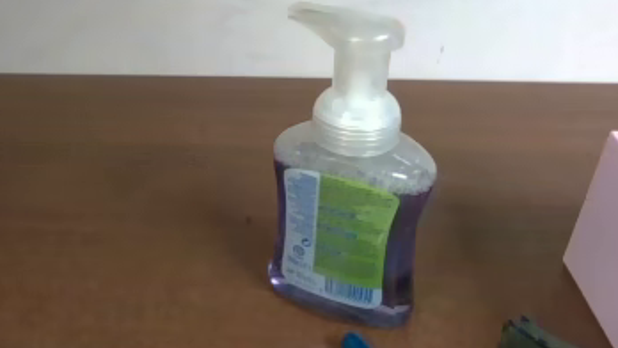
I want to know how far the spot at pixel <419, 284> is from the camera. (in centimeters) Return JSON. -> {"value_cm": 36.1}
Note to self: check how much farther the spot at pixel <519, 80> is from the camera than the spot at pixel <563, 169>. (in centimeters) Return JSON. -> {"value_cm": 15.0}
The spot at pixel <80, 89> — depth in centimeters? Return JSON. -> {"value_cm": 58.1}
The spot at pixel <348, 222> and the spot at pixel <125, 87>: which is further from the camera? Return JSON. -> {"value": "spot at pixel <125, 87>"}
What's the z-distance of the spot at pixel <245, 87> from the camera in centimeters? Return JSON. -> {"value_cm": 59.8}
